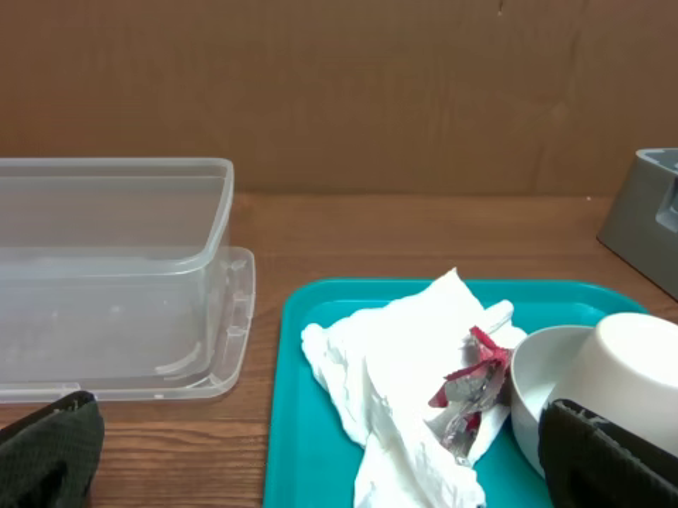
I need the approach-axis distance from the fingertips to the red foil packet.
167 mm.
I need the approach-axis distance from the fingertips to the tub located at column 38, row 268.
152 mm.
I need the approach-axis distance from the fingertips to the white napkins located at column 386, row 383.
151 mm.
I need the approach-axis distance from the fingertips to the cup.
101 mm.
I need the approach-axis distance from the fingertips to the teal tray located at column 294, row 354.
195 mm.
